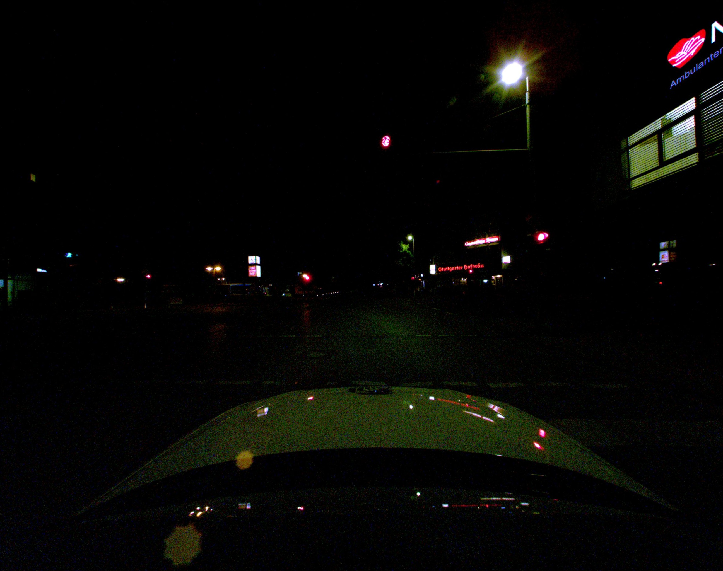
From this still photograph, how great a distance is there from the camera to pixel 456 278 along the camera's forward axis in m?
43.2

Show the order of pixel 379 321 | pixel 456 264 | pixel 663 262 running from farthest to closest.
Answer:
pixel 456 264 > pixel 663 262 > pixel 379 321

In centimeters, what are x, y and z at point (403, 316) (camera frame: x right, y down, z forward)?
(184, 161, 1351)

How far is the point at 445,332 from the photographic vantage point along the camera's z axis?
869 centimetres

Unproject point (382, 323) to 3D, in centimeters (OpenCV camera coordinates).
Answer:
(64, 158, 1090)

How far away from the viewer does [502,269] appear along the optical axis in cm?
3442

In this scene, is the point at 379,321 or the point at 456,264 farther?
the point at 456,264

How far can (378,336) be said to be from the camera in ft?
26.8

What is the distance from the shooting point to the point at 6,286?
12.1 metres

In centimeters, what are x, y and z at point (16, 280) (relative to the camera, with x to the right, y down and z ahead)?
(-1602, -14, 1237)

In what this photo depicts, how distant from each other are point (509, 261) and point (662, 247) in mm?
19067

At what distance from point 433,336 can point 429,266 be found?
41.2 metres

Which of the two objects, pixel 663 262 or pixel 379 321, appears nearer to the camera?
pixel 379 321

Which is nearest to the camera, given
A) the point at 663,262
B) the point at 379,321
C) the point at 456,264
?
the point at 379,321

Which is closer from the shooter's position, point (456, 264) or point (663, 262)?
point (663, 262)

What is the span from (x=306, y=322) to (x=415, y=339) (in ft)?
18.0

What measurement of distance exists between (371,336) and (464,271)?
31.6 m

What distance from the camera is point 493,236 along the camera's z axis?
33750 millimetres

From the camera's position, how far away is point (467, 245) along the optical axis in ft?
119

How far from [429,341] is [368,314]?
763 cm

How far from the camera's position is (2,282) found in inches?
475

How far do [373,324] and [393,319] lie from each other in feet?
6.65

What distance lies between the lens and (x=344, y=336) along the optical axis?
828cm
